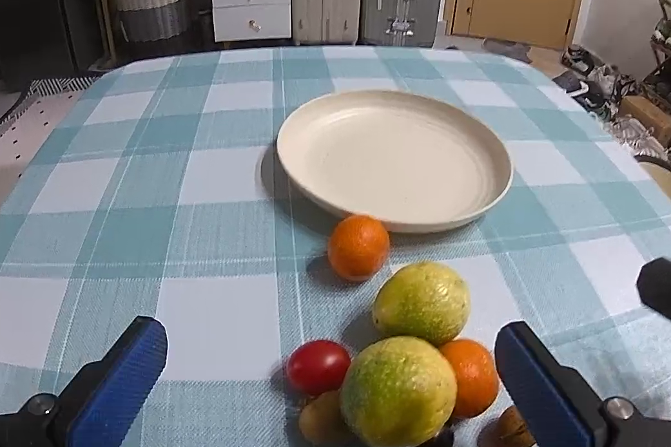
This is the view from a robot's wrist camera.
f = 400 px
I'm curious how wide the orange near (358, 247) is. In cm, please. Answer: 4cm
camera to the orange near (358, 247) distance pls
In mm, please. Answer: 268mm
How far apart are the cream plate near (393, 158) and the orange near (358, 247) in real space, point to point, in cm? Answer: 16cm
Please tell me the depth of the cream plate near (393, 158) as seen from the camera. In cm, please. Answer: 41cm
